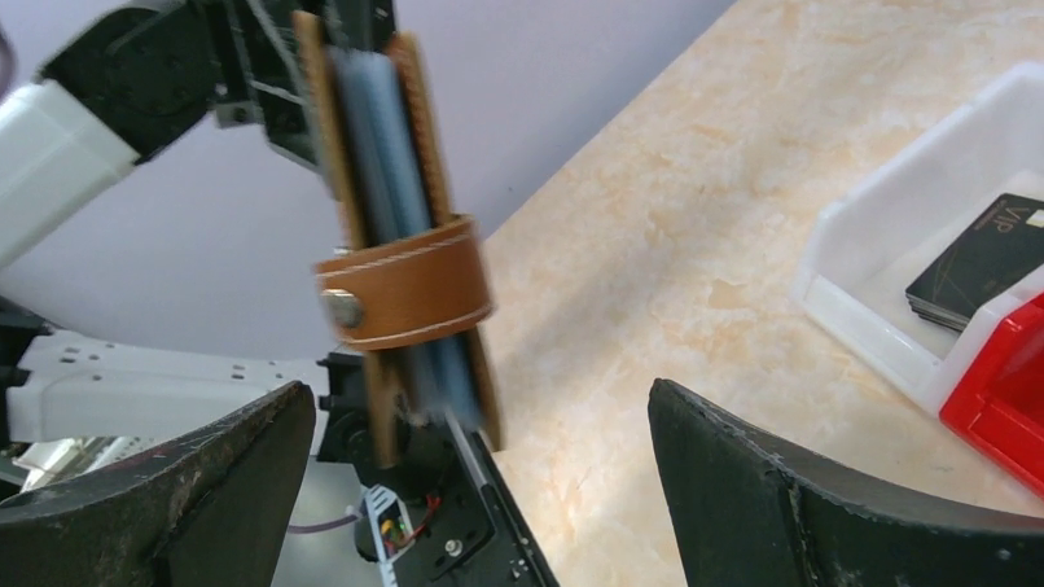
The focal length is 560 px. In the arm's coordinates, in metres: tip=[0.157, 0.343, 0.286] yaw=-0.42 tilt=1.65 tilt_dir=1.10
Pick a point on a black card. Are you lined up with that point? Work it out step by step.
Black card: at (983, 264)
Spot straight below the gripper: (481, 392)
Offset right in the image ~ 0.191 m
Offset up in the image ~ 0.159 m
Image right, in the arm's axes = (cos(yaw), sin(yaw)) = (cos(-0.42), sin(-0.42)) = (0.913, -0.408)
Image up, in the arm's axes = (-sin(yaw), cos(yaw)) = (0.408, 0.913)
Move = offset right * image right + offset up * image up = 0.191 * (0.913, -0.408) + 0.159 * (0.408, 0.913) = (0.239, 0.067) m
Target = tip + move = (0.157, 0.343) + (0.239, 0.067) = (0.396, 0.410) m
Distance to move = sqrt(0.239**2 + 0.067**2) = 0.248 m
Lined up (within 0.02 m)? 0.248 >= 0.02, so no
